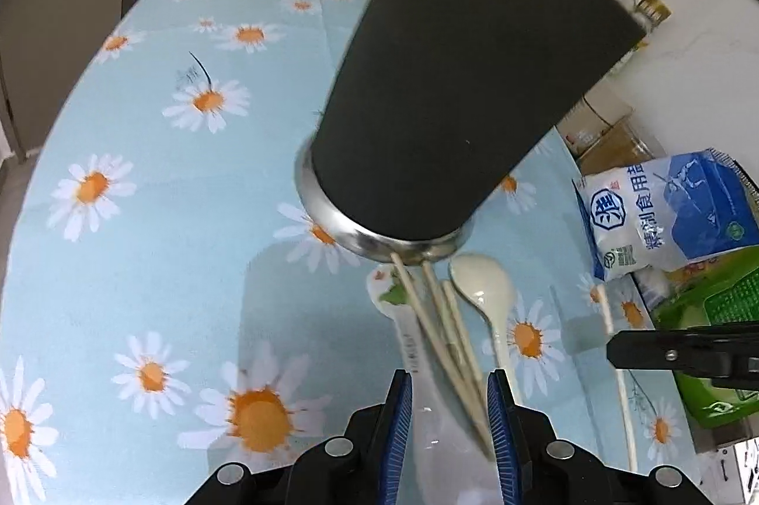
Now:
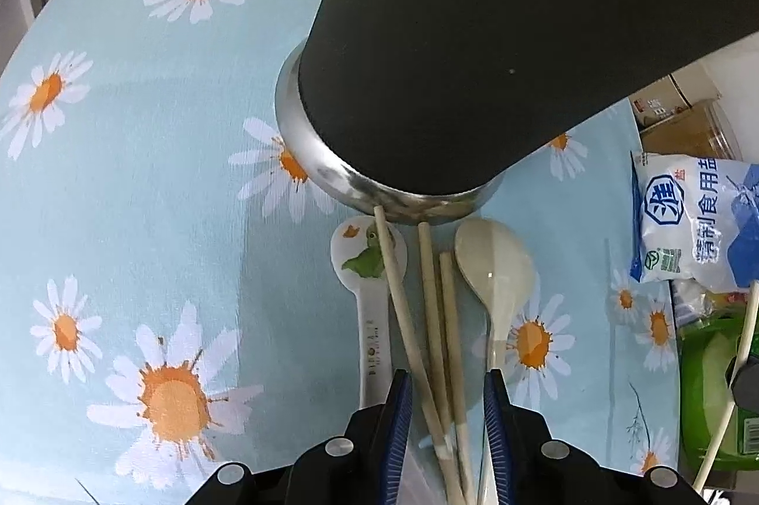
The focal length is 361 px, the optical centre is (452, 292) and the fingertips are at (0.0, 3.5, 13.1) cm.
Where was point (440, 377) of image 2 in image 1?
[465, 370]
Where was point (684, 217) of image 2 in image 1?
[627, 218]
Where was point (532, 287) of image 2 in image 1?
[516, 297]
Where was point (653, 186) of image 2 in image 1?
[595, 201]
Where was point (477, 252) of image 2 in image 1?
[469, 277]
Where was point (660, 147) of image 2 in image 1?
[595, 168]
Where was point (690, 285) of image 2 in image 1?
[650, 272]
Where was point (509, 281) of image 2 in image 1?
[498, 295]
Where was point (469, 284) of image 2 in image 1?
[470, 301]
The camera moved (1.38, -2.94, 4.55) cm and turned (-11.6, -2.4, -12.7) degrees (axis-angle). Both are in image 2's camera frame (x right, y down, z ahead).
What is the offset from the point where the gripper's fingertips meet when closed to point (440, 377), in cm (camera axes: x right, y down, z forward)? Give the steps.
Same point in image 1: (465, 370)
Lens distortion: small
With the camera's turn undone = (465, 370) rotated by (11.6, 2.4, 12.7) degrees = (470, 299)
Shift in y = 299 − 377 = -78 px
Pixels from centre = 299 − 292 = 7 px
Depth = (focal length × move down − pixels from centre × move ahead) ÷ shift = (361 × (-2.94) − 7 × 4.55) ÷ (-78) = (-1061.34 − 31.85) ÷ (-78) = -1093.19 ÷ (-78) = 14.0 cm
Right of the camera = (x − centre x) × depth ÷ focal length = (440 − 452) × 14.0 ÷ 361 = -0.5 cm
Down from the camera = (y − centre y) × depth ÷ focal length = (377 − 292) × 14.0 ÷ 361 = 3.3 cm
From the fingertips = (right, down, depth) − fingertips = (-0.5, 3.3, 14.0) − (0.0, 3.5, 13.1) = (-0.5, -0.2, 0.9) cm
Is that point where the fingertips would close? maybe
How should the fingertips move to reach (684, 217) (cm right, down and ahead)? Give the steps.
Same point in image 1: (627, 218)
Lens distortion: too large to triangulate
Depth by eye ≈ 22.4 cm
Right of the camera ≈ 17.2 cm
Down from the camera ≈ -5.5 cm
From the fingertips = (right, down, depth) − fingertips = (17.2, -5.5, 22.4) − (0.0, 3.5, 13.1) = (17.2, -9.0, 9.3) cm
Is that point where the fingertips would close? no
